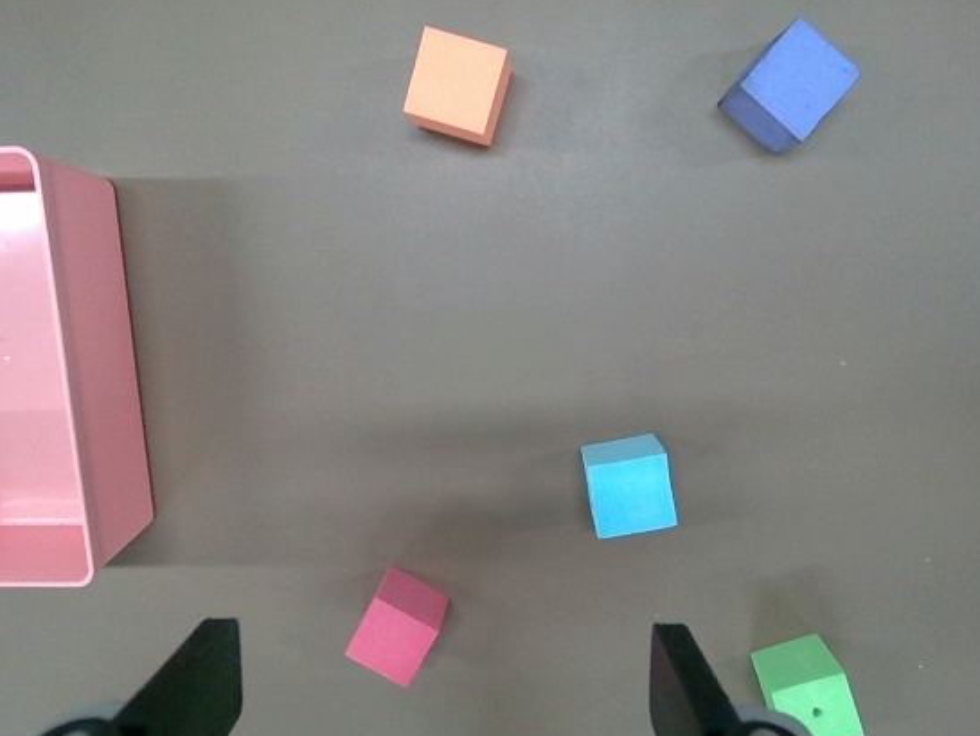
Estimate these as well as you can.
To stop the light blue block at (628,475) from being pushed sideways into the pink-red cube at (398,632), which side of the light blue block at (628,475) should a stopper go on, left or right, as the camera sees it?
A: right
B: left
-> B
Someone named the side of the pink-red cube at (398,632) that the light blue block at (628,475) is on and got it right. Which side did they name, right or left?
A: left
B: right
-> B
